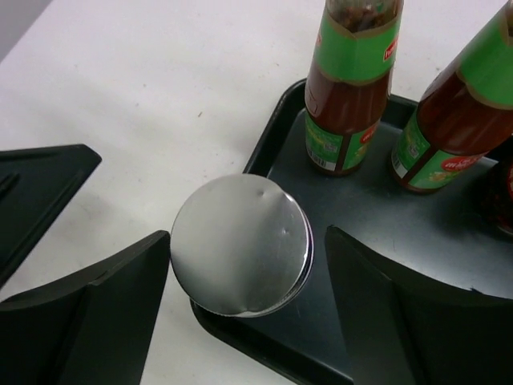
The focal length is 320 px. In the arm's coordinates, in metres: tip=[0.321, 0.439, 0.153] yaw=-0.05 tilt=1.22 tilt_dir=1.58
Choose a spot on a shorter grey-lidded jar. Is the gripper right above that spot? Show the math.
Shorter grey-lidded jar: at (243, 240)
Going straight down, the gripper lands at: (247, 236)
Gap right in the picture ≈ 0.004 m
Gap up in the picture ≈ -0.007 m
Picture right, in the arm's axes = (cos(yaw), sin(yaw)) = (cos(-0.05), sin(-0.05)) = (0.999, -0.050)
Picture up, in the arm's axes = (-sin(yaw), cos(yaw)) = (0.050, 0.999)
Move = gap right · picture right + gap up · picture up = 0.004 · (0.999, -0.050) + (-0.007) · (0.050, 0.999) = (0.004, -0.007) m
Target = tip + move = (0.321, 0.439) + (0.004, -0.007) = (0.325, 0.432) m
Length of the move = √(0.004² + (-0.007)²) = 0.008 m
Lined up (within 0.02 m)? 0.008 < 0.02, so yes
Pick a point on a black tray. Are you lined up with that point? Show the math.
Black tray: at (435, 233)
Going straight down, the gripper lands at: (247, 236)
Gap right in the picture ≈ 0.131 m
Gap up in the picture ≈ 0.024 m
Picture right, in the arm's axes = (cos(yaw), sin(yaw)) = (cos(-0.05), sin(-0.05)) = (0.999, -0.050)
Picture up, in the arm's axes = (-sin(yaw), cos(yaw)) = (0.050, 0.999)
Move = gap right · picture right + gap up · picture up = 0.131 · (0.999, -0.050) + 0.024 · (0.050, 0.999) = (0.132, 0.017) m
Target = tip + move = (0.321, 0.439) + (0.132, 0.017) = (0.453, 0.456) m
Length of the move = √(0.132² + 0.017²) = 0.133 m
Lined up (within 0.02 m)? 0.133 ≥ 0.02, so no
